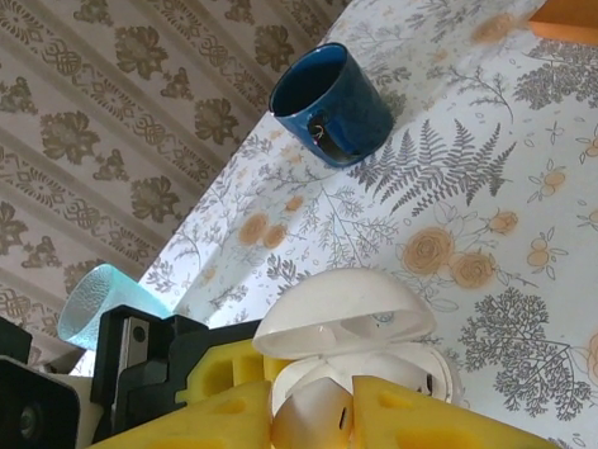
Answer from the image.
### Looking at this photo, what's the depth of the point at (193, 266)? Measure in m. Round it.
The camera is 0.56 m from the point at (193, 266).

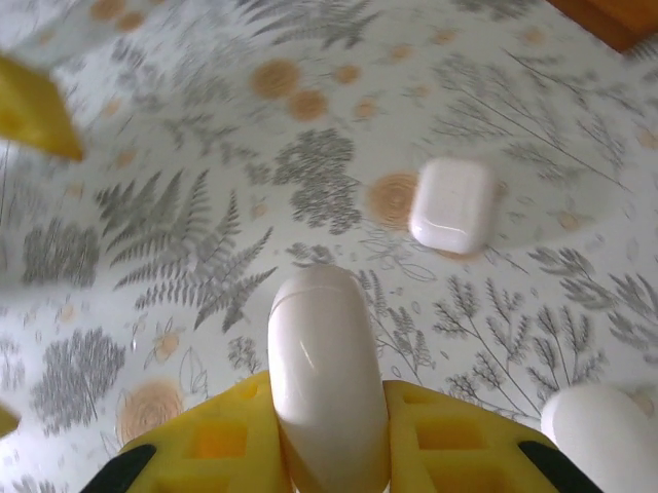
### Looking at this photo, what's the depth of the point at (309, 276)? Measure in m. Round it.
The camera is 0.08 m from the point at (309, 276).

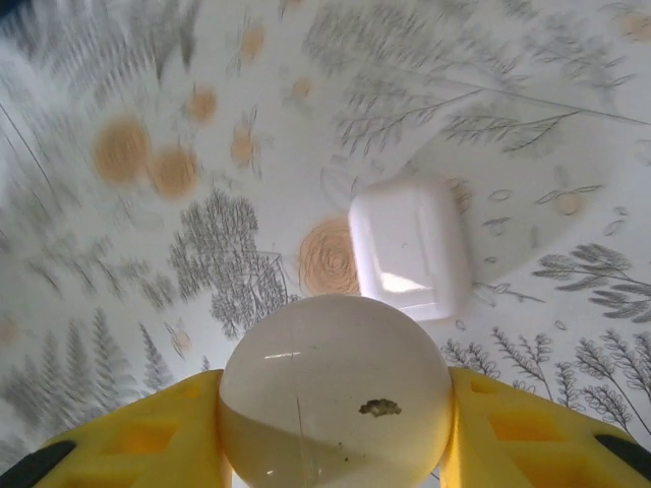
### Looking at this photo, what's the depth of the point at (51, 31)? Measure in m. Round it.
The camera is 0.26 m from the point at (51, 31).

